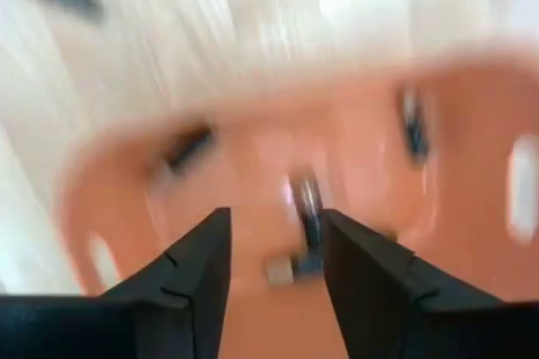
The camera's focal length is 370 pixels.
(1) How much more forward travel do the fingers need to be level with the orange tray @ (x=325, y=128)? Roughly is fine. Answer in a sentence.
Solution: Counting only the direction the gripper points, the orange tray @ (x=325, y=128) is ahead of the jaw tips by 11 cm.
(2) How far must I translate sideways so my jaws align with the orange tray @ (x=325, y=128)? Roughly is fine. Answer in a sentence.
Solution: The lateral shift required before the jaws line up with the orange tray @ (x=325, y=128) is 4 cm to the right.
